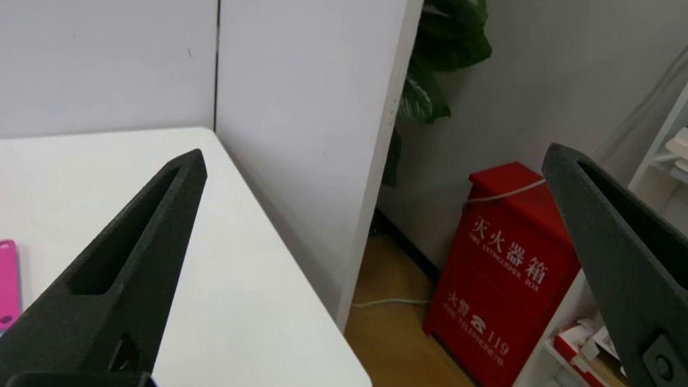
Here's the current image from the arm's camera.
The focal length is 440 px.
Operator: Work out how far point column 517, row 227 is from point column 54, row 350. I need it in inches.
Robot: 43
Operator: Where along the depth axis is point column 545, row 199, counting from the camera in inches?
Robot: 42
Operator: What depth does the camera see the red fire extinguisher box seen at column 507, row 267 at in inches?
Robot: 43
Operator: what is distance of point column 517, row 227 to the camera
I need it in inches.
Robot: 41
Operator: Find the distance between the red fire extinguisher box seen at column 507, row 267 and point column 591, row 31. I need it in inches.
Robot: 23
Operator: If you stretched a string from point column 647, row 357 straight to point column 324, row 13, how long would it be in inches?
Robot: 21
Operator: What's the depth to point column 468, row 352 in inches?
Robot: 50
